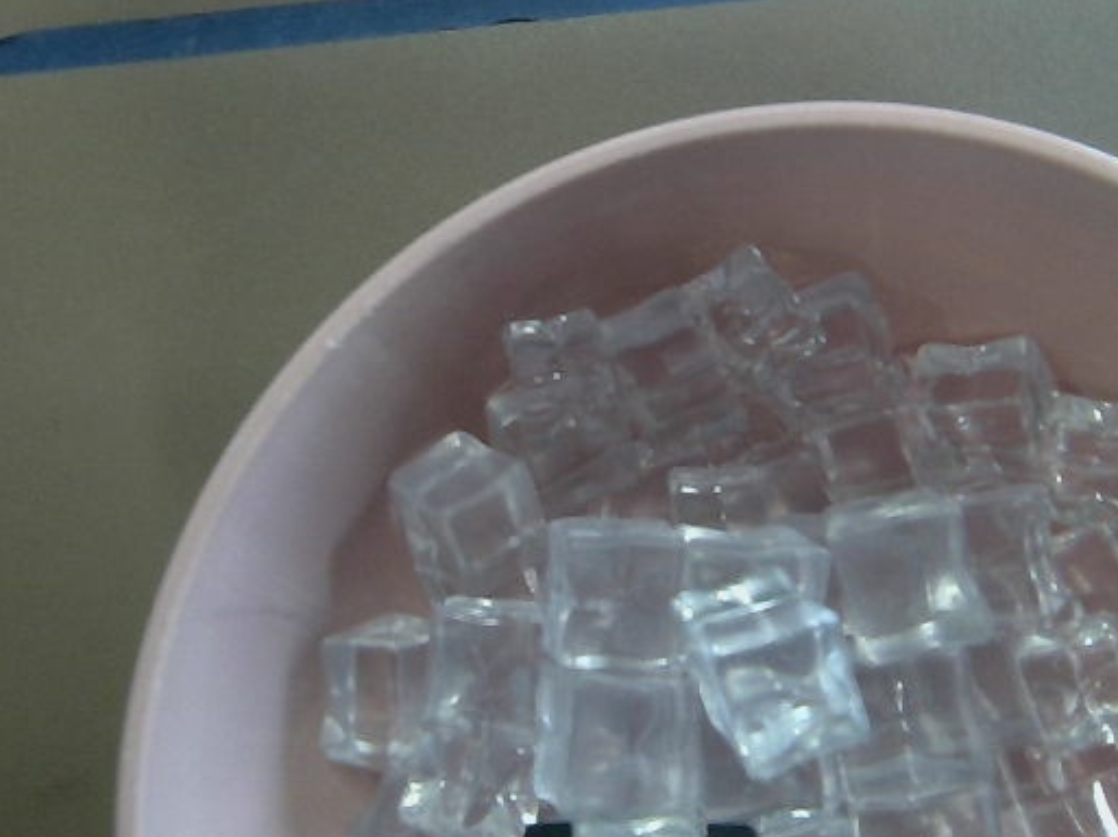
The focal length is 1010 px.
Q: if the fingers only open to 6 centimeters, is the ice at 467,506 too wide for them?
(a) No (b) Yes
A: a
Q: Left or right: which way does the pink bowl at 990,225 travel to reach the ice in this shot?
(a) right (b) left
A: b
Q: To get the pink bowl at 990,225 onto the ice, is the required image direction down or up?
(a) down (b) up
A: a
